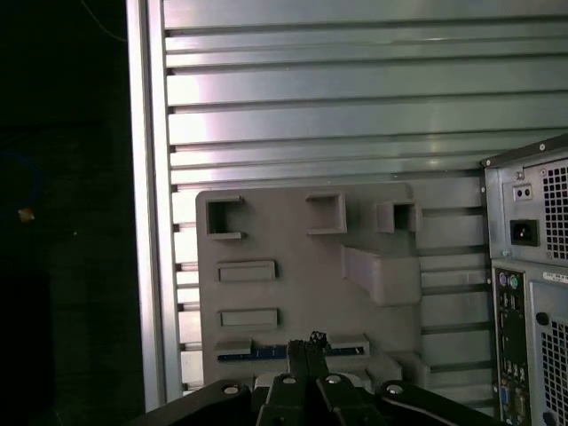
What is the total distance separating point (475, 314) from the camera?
1.179ft

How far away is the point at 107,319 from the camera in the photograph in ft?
3.761

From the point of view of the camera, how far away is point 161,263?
35.2cm

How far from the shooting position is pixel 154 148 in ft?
1.168

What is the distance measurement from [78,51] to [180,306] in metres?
1.215

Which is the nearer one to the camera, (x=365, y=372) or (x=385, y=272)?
(x=385, y=272)

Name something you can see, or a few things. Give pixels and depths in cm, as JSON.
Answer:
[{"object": "ram", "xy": [253, 352], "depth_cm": 32.9}, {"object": "flat grey holder", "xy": [293, 294], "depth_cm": 34.8}, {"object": "computer case", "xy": [532, 294], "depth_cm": 29.6}]

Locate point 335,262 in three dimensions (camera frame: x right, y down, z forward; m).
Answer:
(0.053, 0.044, 0.349)

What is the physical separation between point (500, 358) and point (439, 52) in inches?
12.40

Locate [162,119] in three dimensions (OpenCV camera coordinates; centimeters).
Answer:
(-12.2, -10.0, 35.5)

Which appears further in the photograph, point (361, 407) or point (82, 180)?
point (82, 180)

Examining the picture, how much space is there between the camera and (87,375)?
113.8cm

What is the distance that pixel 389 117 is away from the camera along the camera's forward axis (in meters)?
0.361

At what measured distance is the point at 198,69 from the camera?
360 mm

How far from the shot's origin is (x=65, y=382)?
3.728 feet

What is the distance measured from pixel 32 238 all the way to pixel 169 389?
1085mm

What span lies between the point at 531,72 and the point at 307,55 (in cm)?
23.7

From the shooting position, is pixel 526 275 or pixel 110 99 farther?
pixel 110 99
